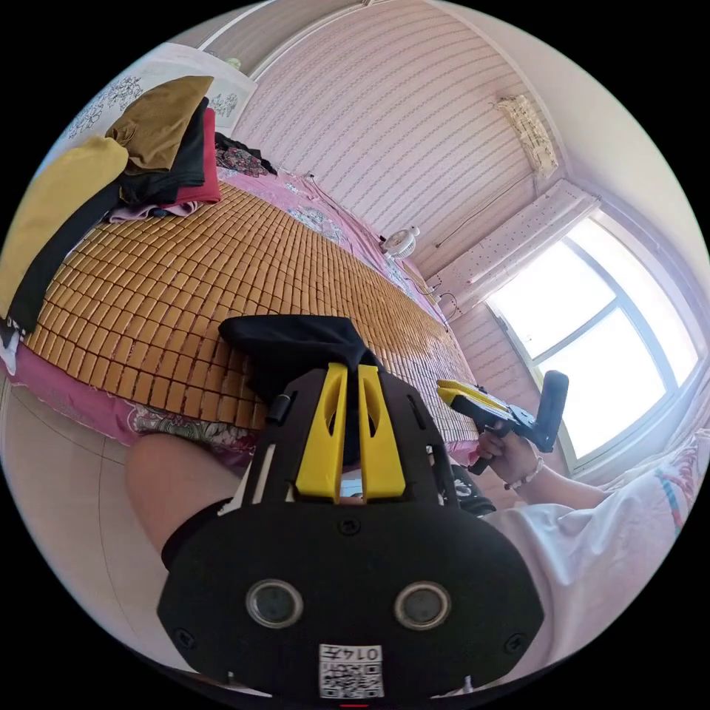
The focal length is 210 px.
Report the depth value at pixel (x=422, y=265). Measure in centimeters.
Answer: 225.2 centimeters.
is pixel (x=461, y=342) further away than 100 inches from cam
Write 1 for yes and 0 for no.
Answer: 0
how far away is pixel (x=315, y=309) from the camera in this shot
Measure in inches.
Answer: 19.7 inches.
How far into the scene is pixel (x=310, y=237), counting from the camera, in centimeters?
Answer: 73.2 centimeters.
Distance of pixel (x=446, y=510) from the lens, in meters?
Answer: 0.048 meters.
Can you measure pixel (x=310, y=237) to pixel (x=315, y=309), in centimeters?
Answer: 43.9 centimeters.
